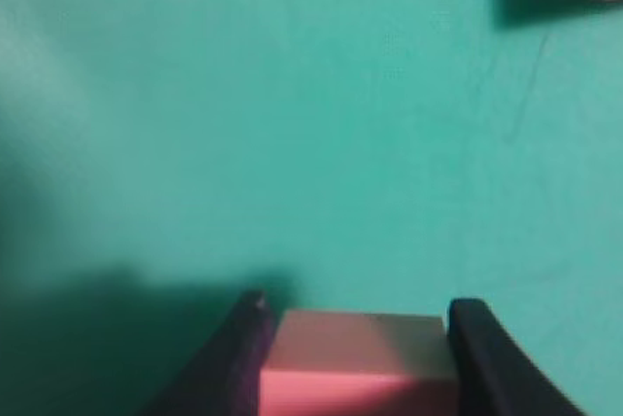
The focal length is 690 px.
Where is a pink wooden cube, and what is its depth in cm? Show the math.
Position in the image: (357, 388)
Edge pixels: (259, 407), (457, 407)
Apparent size = 457 - 259 = 198 px
True size ≈ 3.0 cm
Depth = focal length × true size / apparent size = 690 × 3.0 / 198 = 10.5 cm
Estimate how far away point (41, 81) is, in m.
0.215
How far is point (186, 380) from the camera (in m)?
0.088
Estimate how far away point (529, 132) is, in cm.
18.1
